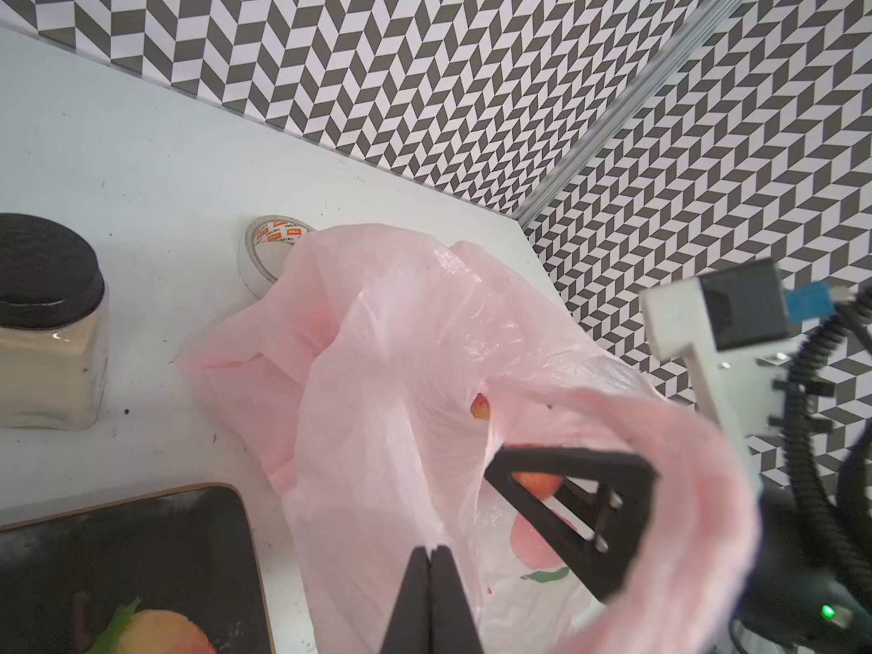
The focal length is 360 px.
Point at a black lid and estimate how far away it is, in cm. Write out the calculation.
Pixel: (19, 266)
Edges: (21, 214), (21, 328)
Size in pixels = 328 − 214 = 114 px
Real size ≈ 4.3 cm
Depth = focal length × real size ÷ size in pixels = 360 × 4.3 ÷ 114 = 13.6 cm
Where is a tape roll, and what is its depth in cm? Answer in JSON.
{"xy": [270, 237], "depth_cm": 34.8}
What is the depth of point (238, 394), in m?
0.246
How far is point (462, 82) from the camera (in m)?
0.511
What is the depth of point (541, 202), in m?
0.775
